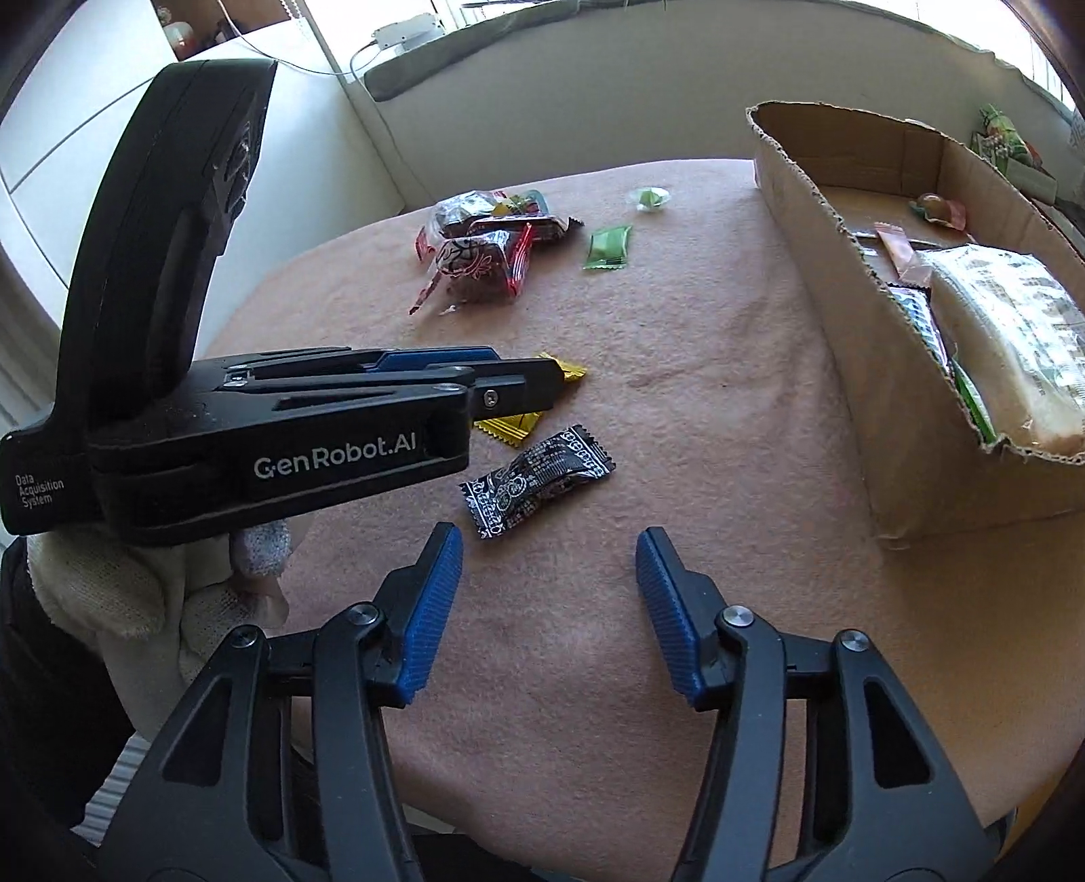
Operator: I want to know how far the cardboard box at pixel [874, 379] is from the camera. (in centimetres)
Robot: Approximately 9.4 centimetres.
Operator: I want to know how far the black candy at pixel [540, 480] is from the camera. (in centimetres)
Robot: Approximately 14.1 centimetres.
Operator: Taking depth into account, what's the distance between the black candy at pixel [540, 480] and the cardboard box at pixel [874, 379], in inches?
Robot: Approximately 4.5 inches.
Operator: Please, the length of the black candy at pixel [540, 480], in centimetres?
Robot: Approximately 5.3 centimetres.
